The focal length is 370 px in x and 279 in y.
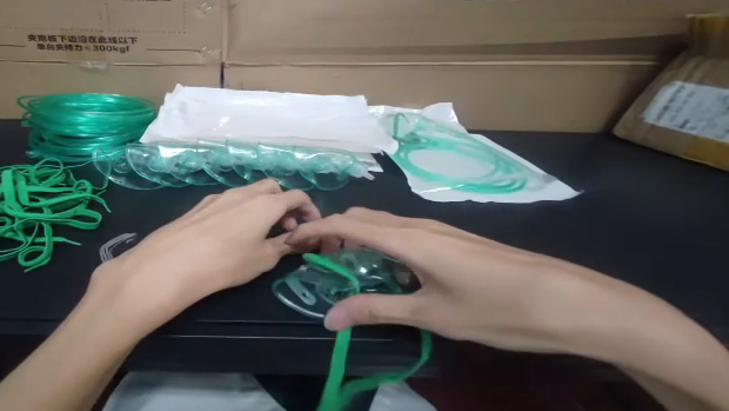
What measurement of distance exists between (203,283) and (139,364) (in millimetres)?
235

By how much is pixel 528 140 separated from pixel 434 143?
0.27m

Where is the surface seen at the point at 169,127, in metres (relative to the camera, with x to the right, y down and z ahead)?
(-0.205, -0.106, 0.359)

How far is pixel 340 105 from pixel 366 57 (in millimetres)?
97

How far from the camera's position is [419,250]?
22.2cm

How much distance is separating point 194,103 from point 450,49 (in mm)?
357

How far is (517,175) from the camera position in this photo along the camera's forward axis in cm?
48.9

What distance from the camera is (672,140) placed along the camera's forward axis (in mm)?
642

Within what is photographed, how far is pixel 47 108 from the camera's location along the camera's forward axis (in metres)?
0.33

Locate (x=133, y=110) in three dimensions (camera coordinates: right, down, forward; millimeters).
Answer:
(-278, -147, 390)

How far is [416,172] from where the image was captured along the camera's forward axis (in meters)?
0.46

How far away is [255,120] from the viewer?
1.359 ft

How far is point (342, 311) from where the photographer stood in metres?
0.24

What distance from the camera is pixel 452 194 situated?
1.338 feet

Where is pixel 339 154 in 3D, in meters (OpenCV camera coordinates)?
(-0.023, -0.064, 0.374)

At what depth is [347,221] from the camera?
0.24m
